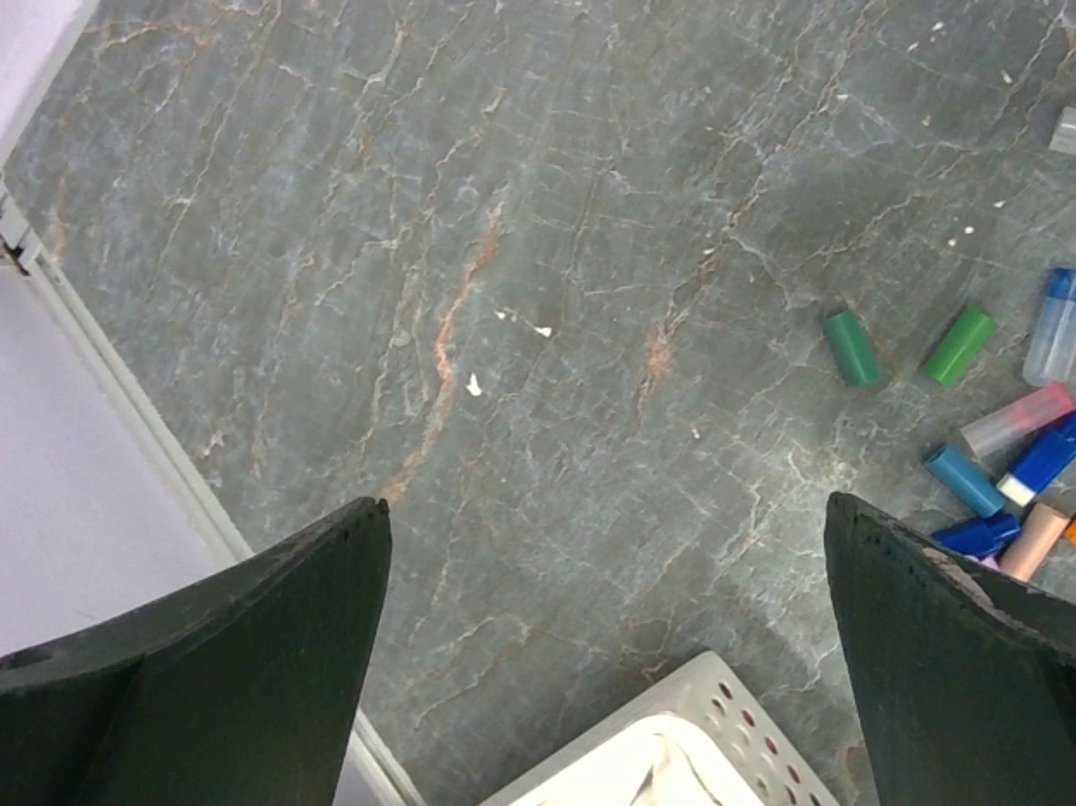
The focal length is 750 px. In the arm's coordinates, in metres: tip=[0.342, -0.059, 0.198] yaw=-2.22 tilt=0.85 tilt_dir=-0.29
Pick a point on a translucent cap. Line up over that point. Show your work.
Translucent cap: pixel (1047, 404)
Where the gripper would land: (769, 416)
Error right in the picture ~ 0.104 m
Error up in the picture ~ 0.009 m
Picture right, in the arm's axes = (cos(yaw), sin(yaw)) = (cos(-2.22), sin(-2.22)) = (-0.605, -0.797)
Picture up, in the arm's axes = (-sin(yaw), cos(yaw)) = (0.797, -0.605)
Move = error right * picture right + error up * picture up = 0.104 * (-0.605, -0.797) + 0.009 * (0.797, -0.605) = (-0.056, -0.088) m
New position = tip + move = (0.342, -0.059) + (-0.056, -0.088) = (0.286, -0.147) m
Distance to move = sqrt((-0.056)**2 + (-0.088)**2) = 0.104 m
Lined up before the move (within 0.02 m)? 0.104 >= 0.02, so no
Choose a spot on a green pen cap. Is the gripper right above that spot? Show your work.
Green pen cap: pixel (971, 328)
Where the gripper would land: (769, 416)
Error right in the picture ~ 0.076 m
Error up in the picture ~ 0.037 m
Picture right, in the arm's axes = (cos(yaw), sin(yaw)) = (cos(-2.22), sin(-2.22)) = (-0.605, -0.797)
Picture up, in the arm's axes = (-sin(yaw), cos(yaw)) = (0.797, -0.605)
Move = error right * picture right + error up * picture up = 0.076 * (-0.605, -0.797) + 0.037 * (0.797, -0.605) = (-0.016, -0.083) m
New position = tip + move = (0.342, -0.059) + (-0.016, -0.083) = (0.326, -0.142) m
Distance to move = sqrt((-0.016)**2 + (-0.083)**2) = 0.085 m
Lined up (within 0.02 m)? 0.085 >= 0.02, so no
